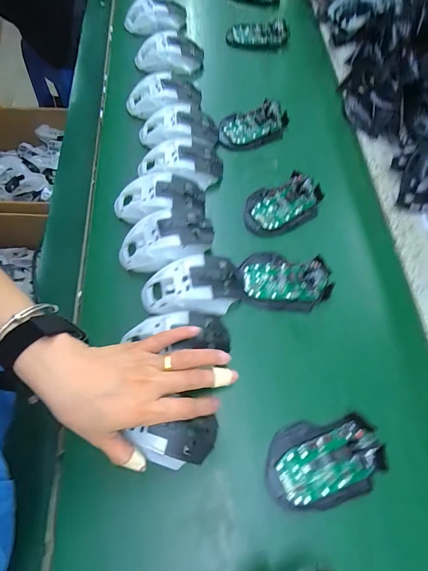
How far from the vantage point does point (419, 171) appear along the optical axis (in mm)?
461

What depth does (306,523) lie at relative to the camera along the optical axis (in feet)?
0.96

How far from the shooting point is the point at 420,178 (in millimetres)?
461

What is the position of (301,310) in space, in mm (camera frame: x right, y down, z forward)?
(104, 30, 378)

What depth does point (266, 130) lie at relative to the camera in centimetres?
49.3

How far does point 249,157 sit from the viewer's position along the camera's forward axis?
0.48m

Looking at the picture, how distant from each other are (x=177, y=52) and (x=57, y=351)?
519 millimetres

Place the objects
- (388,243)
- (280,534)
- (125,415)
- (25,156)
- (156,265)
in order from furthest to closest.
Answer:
1. (25,156)
2. (388,243)
3. (156,265)
4. (280,534)
5. (125,415)

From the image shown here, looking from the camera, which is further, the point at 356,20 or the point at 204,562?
the point at 356,20

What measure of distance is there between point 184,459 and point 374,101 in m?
0.58

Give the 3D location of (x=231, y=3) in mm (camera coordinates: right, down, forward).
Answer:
(37, -590, 666)

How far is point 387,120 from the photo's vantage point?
501 millimetres

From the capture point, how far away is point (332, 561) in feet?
0.94

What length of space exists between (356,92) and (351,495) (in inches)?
23.11

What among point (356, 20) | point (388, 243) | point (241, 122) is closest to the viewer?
point (388, 243)

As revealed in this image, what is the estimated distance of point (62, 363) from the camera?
0.818 ft

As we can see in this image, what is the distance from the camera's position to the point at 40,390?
0.815ft

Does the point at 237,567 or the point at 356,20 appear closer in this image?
the point at 237,567

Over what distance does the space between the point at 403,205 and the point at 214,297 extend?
0.31m

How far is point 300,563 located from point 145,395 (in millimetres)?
205

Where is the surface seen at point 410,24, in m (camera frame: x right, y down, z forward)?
(0.336, -0.447, 0.544)

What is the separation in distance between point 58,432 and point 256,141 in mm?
462

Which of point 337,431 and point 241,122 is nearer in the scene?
point 337,431
